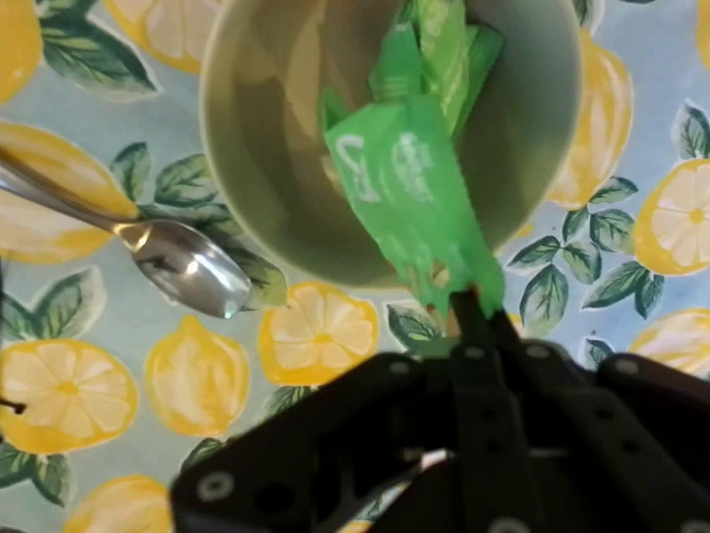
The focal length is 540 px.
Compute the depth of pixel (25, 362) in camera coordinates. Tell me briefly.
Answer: 0.29 m, roughly.
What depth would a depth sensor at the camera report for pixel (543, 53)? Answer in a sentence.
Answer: I'd estimate 0.21 m.
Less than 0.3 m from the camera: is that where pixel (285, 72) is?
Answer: yes
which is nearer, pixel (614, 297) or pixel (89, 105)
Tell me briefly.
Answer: Pixel (89, 105), by the look of it.
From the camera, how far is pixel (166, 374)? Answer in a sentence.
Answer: I'd estimate 0.31 m.
